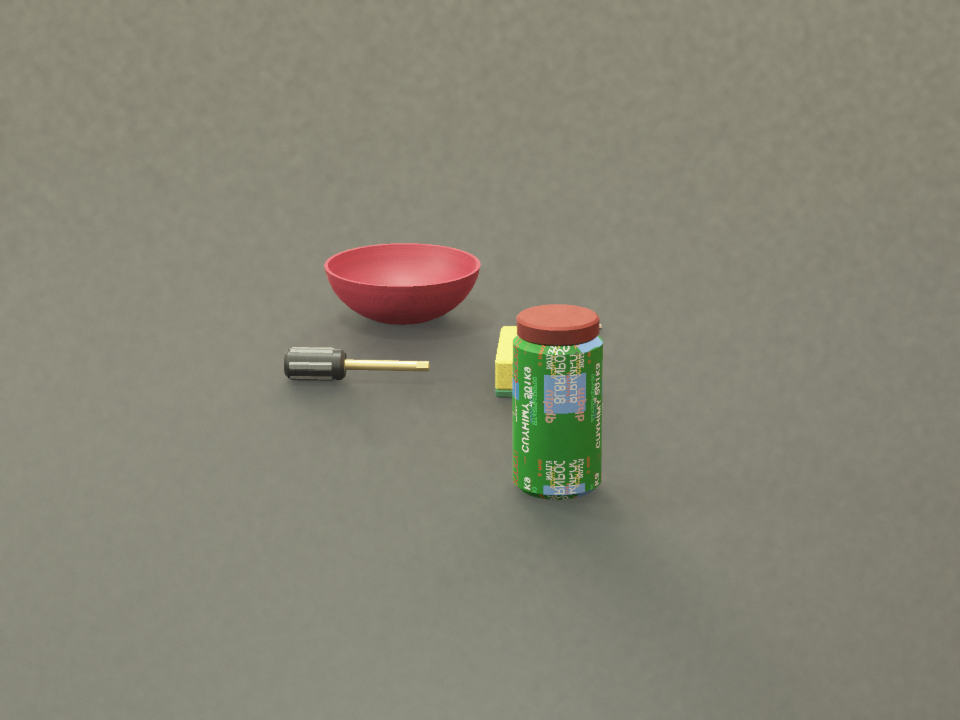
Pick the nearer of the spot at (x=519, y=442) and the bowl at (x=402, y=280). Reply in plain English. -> The spot at (x=519, y=442) is closest.
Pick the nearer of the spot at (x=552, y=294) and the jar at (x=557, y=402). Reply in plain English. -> The jar at (x=557, y=402) is closest.
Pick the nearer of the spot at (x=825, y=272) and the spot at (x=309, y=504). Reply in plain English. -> The spot at (x=309, y=504) is closest.
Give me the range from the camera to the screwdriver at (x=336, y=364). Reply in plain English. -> The depth is 264 centimeters.
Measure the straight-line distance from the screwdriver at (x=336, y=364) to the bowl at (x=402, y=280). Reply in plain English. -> roughly 26 centimeters
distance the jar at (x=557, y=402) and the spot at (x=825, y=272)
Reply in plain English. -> Looks like 67 centimeters.
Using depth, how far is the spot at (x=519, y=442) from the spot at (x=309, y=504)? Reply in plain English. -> About 16 centimeters, straight-line.
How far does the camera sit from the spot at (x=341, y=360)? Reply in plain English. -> The spot at (x=341, y=360) sits about 264 centimeters away.
